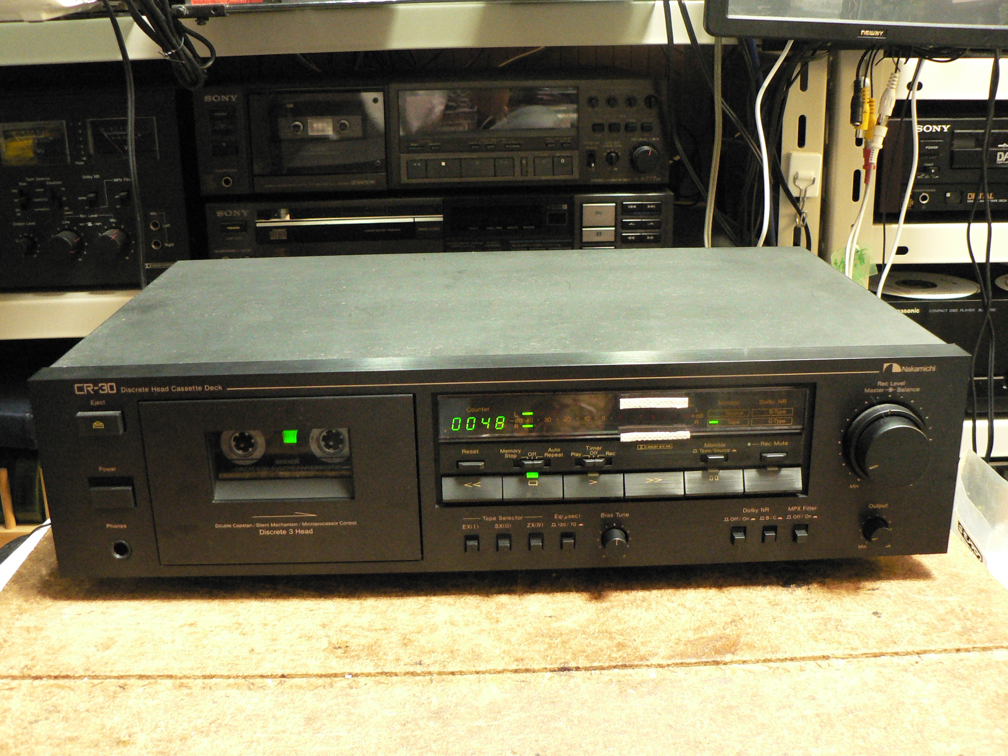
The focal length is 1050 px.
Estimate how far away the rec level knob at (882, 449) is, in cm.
48.6
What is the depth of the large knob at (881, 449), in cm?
48.6
